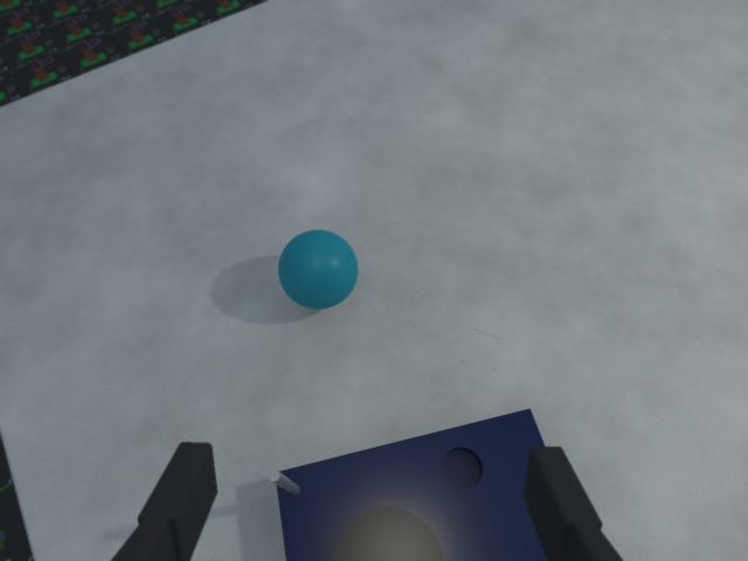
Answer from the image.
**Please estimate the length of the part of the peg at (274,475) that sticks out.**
0.045 m.

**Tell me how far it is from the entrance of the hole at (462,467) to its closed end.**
0.007 m.

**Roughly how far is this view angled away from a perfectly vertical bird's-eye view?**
29°.

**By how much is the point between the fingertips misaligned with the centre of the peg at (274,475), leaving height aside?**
0.036 m.

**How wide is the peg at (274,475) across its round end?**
0.004 m.

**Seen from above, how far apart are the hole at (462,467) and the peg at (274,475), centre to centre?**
0.074 m.

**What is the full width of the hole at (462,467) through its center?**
0.017 m.

